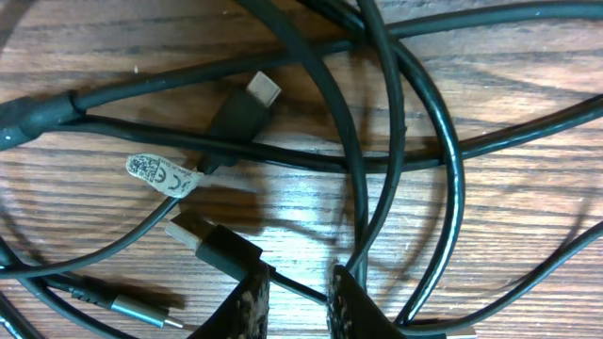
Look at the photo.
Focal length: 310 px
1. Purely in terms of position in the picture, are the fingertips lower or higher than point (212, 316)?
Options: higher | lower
higher
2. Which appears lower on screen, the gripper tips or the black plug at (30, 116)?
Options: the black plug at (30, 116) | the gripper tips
the gripper tips
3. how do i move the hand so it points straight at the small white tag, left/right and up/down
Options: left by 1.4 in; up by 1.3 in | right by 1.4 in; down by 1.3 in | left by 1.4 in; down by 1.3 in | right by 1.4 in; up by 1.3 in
left by 1.4 in; up by 1.3 in
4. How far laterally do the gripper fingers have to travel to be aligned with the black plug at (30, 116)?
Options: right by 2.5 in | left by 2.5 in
left by 2.5 in
